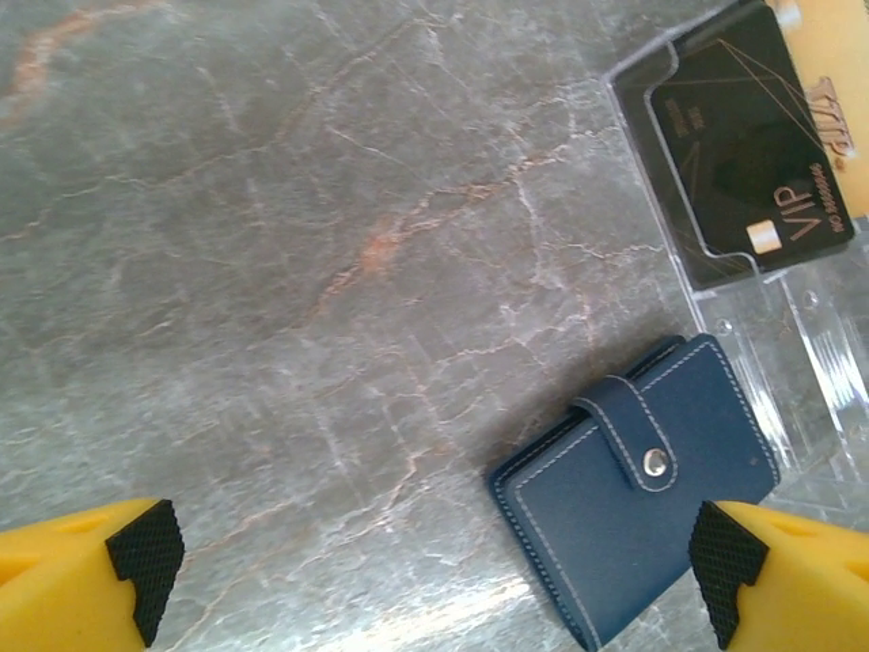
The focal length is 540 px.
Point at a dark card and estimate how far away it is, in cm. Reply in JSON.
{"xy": [762, 193], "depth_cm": 19.6}
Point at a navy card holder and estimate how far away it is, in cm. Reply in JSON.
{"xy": [602, 496], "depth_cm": 18.5}
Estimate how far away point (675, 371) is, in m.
0.199
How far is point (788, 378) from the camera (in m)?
0.243
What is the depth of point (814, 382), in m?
0.248
